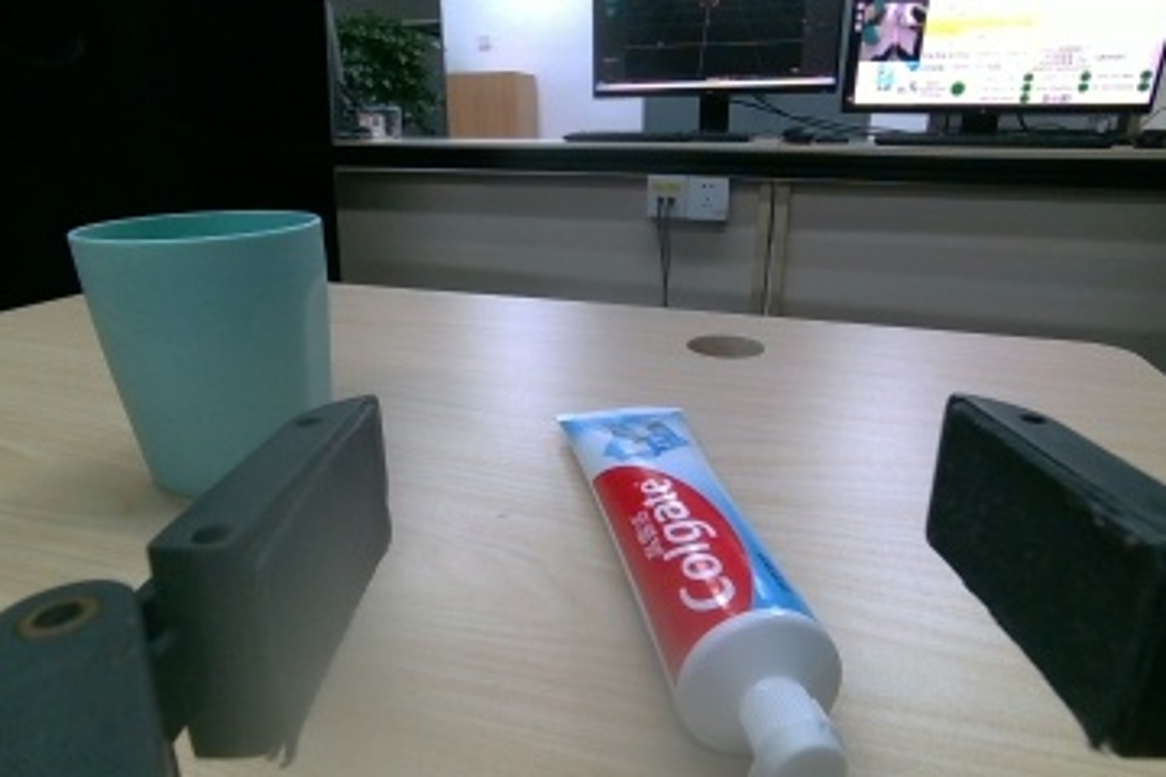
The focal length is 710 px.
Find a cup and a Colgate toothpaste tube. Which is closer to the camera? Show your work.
Cup: at (205, 283), depth ≈ 23.6 cm
Colgate toothpaste tube: at (740, 639), depth ≈ 14.9 cm
Depths: 14.9 < 23.6
Answer: Colgate toothpaste tube
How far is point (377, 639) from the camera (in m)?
0.198
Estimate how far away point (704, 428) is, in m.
0.335
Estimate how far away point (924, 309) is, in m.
1.406
